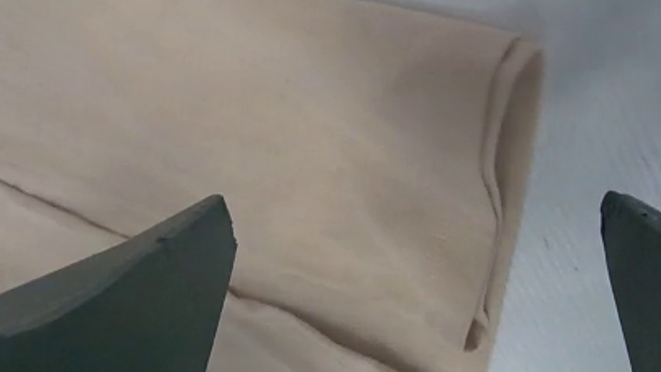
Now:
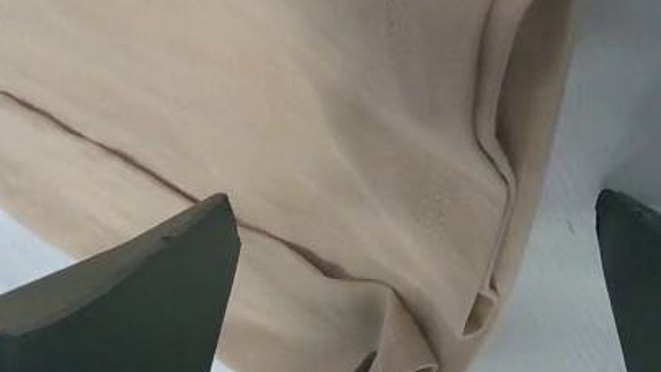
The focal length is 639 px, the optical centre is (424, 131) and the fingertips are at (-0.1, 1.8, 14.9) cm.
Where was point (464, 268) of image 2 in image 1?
[464, 288]
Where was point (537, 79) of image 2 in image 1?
[518, 138]
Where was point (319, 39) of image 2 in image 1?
[357, 117]
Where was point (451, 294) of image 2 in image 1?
[453, 314]
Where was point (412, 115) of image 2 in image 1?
[430, 168]
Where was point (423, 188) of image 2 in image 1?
[432, 230]
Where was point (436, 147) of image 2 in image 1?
[446, 193]
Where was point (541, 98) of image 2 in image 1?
[520, 153]
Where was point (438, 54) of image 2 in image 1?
[461, 108]
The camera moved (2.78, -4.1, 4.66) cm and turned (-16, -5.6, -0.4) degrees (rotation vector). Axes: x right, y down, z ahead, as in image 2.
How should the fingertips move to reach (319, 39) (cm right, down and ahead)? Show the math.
Same point in image 1: (357, 117)
Lens distortion: small
Corrected for the turn = (357, 117) rotated by (16, 5.6, 0.4) degrees = (419, -67)
Parallax in y = -67 - 39 = -106 px
Pixels from centre = -67 - 131 = -198 px
Depth = (focal length * move down - pixels from centre * move ahead) / parallax = (639 * (-4.1) - (-198) * 4.66) / (-106) = (-2619.9 - (-922.68)) / (-106) = -1697.22 / (-106) = 16.0 cm
Right of the camera = (x - centre x) * depth / focal length = (319 - 424) * 16.0 / 639 = -2.6 cm
Down from the camera = (y - centre y) * depth / focal length = (39 - 131) * 16.0 / 639 = -2.3 cm
Offset = (right, down, depth) - fingertips = (-2.6, -2.3, 16.0) - (-0.1, 1.8, 14.9) = (-2.5, -4.1, 1.1) cm
Is that point where the fingertips would close? no
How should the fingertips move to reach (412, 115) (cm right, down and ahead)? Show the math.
Same point in image 1: (430, 168)
Lens distortion: small
Corrected for the turn = (430, 168) rotated by (16, 5.6, 0.4) degrees = (494, -13)
Parallax in y = -13 - 115 = -128 px
Pixels from centre = -13 - 131 = -144 px
Depth = (focal length * move down - pixels from centre * move ahead) / parallax = (639 * (-4.1) - (-144) * 4.66) / (-128) = (-2619.9 - (-671.04)) / (-128) = -1948.86 / (-128) = 15.2 cm
Right of the camera = (x - centre x) * depth / focal length = (412 - 424) * 15.2 / 639 = -0.3 cm
Down from the camera = (y - centre y) * depth / focal length = (115 - 131) * 15.2 / 639 = -0.4 cm
Offset = (right, down, depth) - fingertips = (-0.3, -0.4, 15.2) - (-0.1, 1.8, 14.9) = (-0.2, -2.2, 0.3) cm
Is that point where the fingertips would close? no
